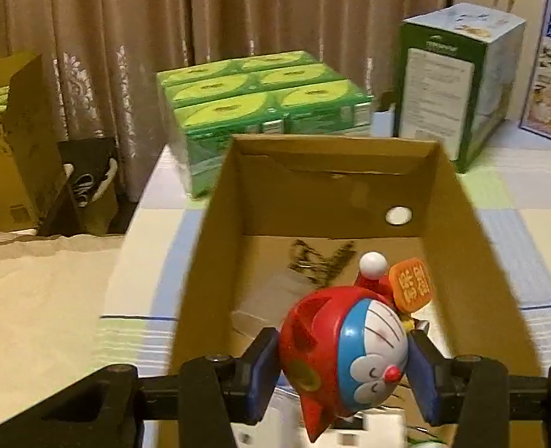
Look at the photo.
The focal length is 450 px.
Question: Which is the closer of the two, point 416,89 or the open cardboard box located at 483,256? Tell me briefly.
Answer: The open cardboard box located at 483,256, it seems.

Question: Which is the closer of the two, point 77,147 or the green-and-white carton located at 456,77? Tell me briefly.
Answer: The green-and-white carton located at 456,77, it seems.

Question: Which is the closer of the two, point 444,60 or point 123,90? Tell me briefly.
Answer: Point 444,60, it seems.

Question: Which is the closer of the two, point 542,147 or point 124,71? Tell me briefly.
Answer: Point 542,147, it seems.

Question: From this vantage point, how far off is point 234,188? Tell me briefly.
Answer: Maybe 453 mm.

Question: What's the 3D distance point 542,147 to the open cardboard box located at 483,256? Answer in a sentence.
Answer: I'd say 499 mm.

